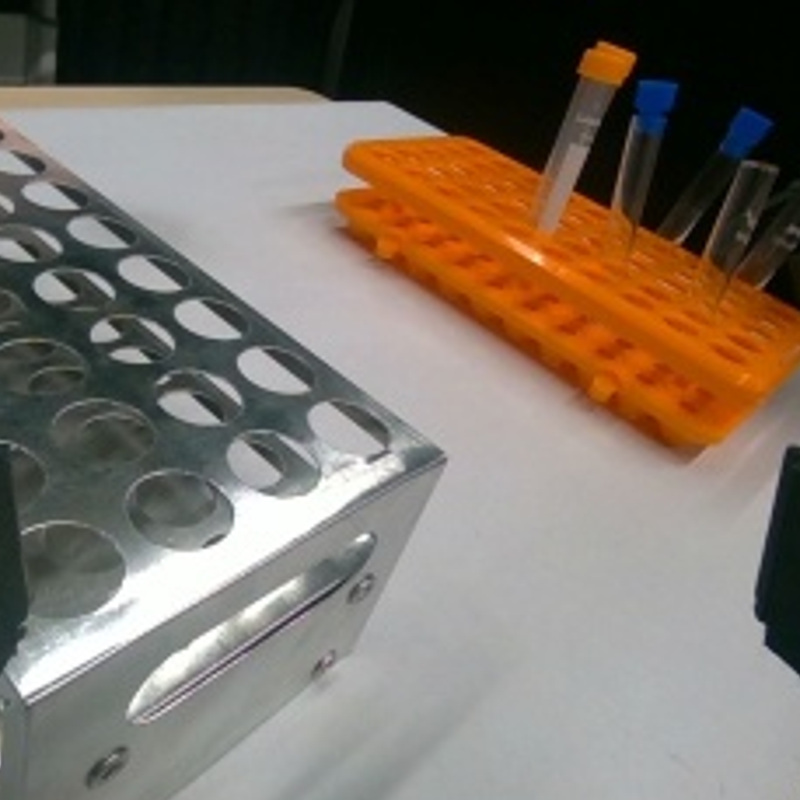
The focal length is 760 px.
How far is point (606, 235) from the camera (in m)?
0.390
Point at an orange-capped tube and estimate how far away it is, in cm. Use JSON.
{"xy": [606, 61], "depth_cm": 34.1}
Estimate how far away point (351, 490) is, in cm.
14.8
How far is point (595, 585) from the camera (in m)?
0.257
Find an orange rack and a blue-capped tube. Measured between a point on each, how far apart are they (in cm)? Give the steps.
Orange rack: at (602, 305), depth ~ 33.4 cm
Blue-capped tube: at (749, 127), depth ~ 35.4 cm
Gap across the image ~ 11.6 cm
Depth gap = 35.4 - 33.4 = 2.0 cm
Total distance = sqrt(gap across the image**2 + depth gap**2) = sqrt(11.6**2 + 2.0**2) = 11.8 cm
